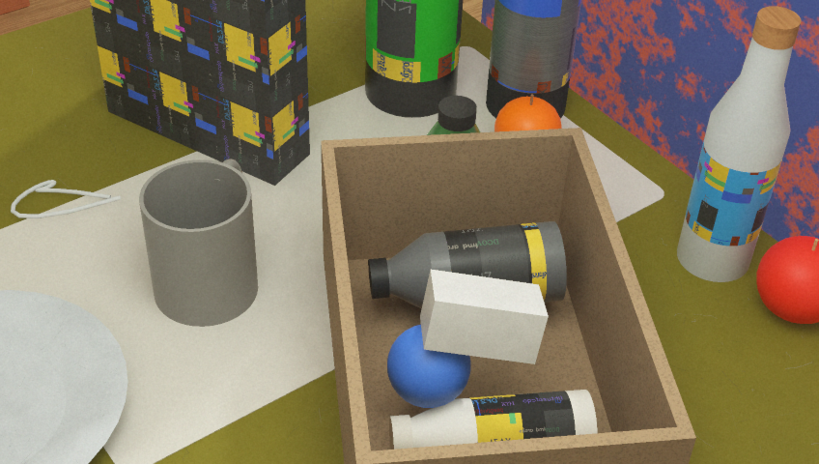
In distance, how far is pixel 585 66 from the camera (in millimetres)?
1504

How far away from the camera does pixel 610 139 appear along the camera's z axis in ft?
3.667

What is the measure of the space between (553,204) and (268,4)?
27.4cm

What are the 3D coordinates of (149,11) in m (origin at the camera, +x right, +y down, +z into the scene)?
(-0.217, -0.184, 1.007)

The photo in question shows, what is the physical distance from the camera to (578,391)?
0.832 m

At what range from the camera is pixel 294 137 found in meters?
1.048

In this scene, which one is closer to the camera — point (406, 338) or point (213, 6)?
point (406, 338)

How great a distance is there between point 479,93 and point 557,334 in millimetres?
321

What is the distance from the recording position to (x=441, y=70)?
1.106 metres

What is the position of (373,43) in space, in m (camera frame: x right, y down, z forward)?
(-0.033, -0.172, 1.099)

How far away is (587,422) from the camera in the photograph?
81.2 cm

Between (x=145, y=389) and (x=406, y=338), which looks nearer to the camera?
(x=406, y=338)

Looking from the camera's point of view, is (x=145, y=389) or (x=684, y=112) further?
(x=684, y=112)

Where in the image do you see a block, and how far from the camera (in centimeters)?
(483, 317), 77.3 centimeters

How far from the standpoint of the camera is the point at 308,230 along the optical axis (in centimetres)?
101.1

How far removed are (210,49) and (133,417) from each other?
0.313 meters

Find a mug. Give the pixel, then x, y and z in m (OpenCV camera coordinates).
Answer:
[200,258], at (-0.152, 0.019, 0.879)

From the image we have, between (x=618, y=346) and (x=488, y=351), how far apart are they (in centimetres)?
10.2

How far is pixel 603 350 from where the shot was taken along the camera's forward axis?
87.0 centimetres
